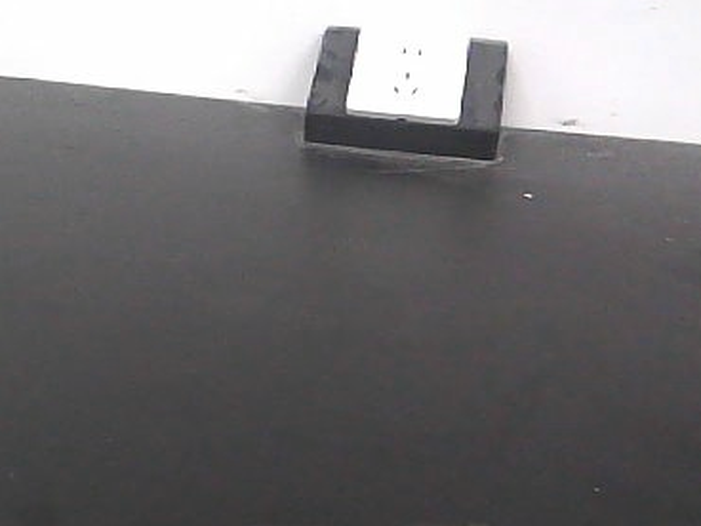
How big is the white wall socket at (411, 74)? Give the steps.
Physical size: about 8.4 cm
Endpoints: (353, 68), (463, 80)
Size in pixels = sqrt((463 - 353)^2 + (80 - 68)^2) = 111 px
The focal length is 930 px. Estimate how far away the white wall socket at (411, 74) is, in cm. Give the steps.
Depth = focal length * physical size / size in pixels = 930 * 8.4 / 111 = 70.4 cm
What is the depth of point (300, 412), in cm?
40.9
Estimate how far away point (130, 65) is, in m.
0.80
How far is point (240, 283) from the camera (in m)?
0.51
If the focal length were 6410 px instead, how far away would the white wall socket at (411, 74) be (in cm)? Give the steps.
Depth = focal length * physical size / size in pixels = 6410 * 8.4 / 111 = 485.1 cm
